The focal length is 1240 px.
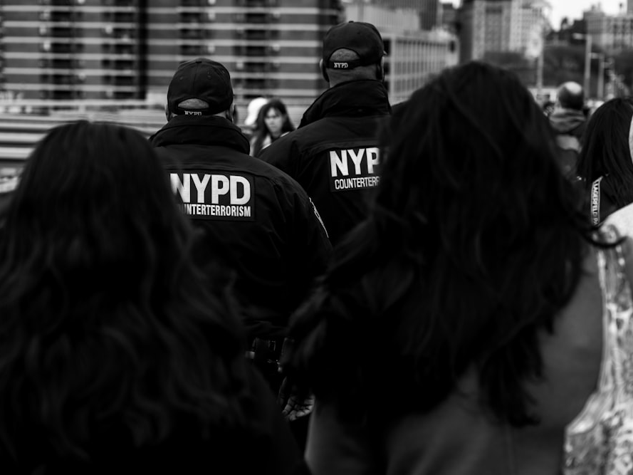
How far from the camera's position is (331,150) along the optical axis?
4.91 meters

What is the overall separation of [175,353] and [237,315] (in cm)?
19

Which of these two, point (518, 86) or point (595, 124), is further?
point (595, 124)

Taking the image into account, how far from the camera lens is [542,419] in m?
2.07

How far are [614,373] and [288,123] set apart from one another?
759 cm

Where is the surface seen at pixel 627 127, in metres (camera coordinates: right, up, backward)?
(1.24, 0.44, -4.94)

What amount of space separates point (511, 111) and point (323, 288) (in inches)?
18.0

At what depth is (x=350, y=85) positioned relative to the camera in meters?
5.10

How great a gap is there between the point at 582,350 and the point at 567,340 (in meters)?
0.03

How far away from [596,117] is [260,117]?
15.6 ft

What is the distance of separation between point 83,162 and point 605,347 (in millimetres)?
909

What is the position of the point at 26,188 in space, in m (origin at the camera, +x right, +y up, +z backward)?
(-0.46, 0.08, -1.97)

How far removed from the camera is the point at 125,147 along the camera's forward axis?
200 centimetres

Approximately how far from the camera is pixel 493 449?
2.09 metres

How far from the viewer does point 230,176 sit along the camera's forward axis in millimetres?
4232

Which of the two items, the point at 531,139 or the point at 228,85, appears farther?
the point at 228,85

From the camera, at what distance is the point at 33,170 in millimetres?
1983

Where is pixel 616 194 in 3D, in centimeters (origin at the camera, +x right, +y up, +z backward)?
(116, 17, -479)

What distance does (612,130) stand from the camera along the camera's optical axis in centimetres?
491

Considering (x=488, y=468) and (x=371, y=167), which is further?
(x=371, y=167)

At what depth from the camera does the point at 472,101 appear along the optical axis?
2114 millimetres
